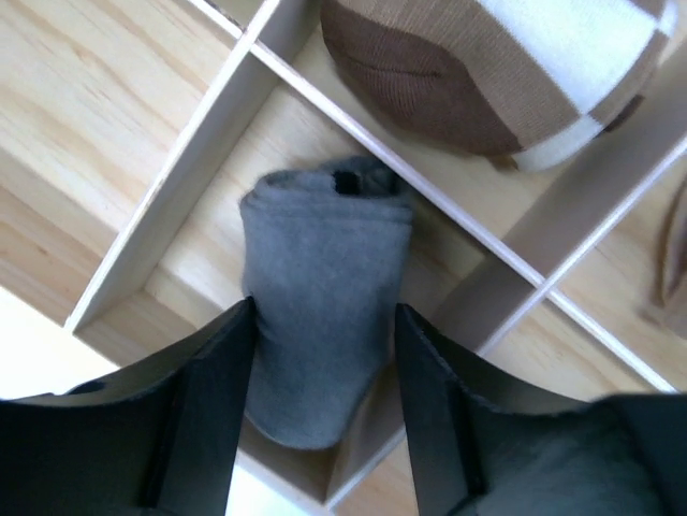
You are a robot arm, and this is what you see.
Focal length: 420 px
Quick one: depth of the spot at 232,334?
Looks like 11.7 centimetres.

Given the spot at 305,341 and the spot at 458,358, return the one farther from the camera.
My answer is the spot at 305,341.

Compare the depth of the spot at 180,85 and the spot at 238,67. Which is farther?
The spot at 180,85, by depth.

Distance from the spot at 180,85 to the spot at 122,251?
About 6.9 centimetres.

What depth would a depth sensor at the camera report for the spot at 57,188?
17.0 centimetres.

